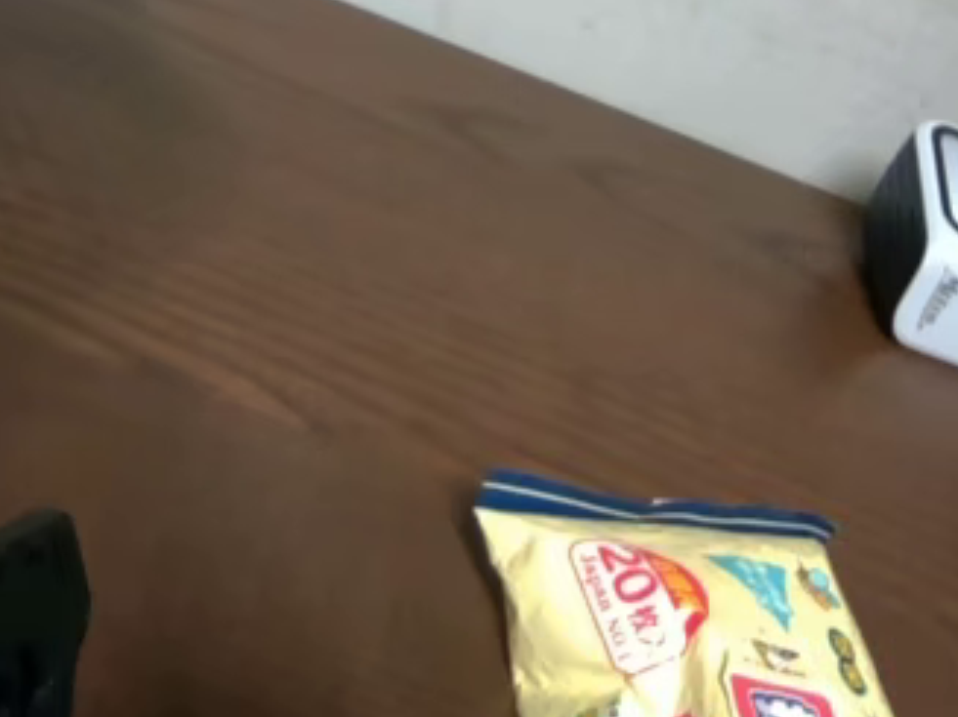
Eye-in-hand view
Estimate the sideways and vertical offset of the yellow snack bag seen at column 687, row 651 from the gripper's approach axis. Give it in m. right: 0.043 metres / down: 0.139 metres
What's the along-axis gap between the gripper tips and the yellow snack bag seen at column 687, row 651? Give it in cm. 10.7 centimetres
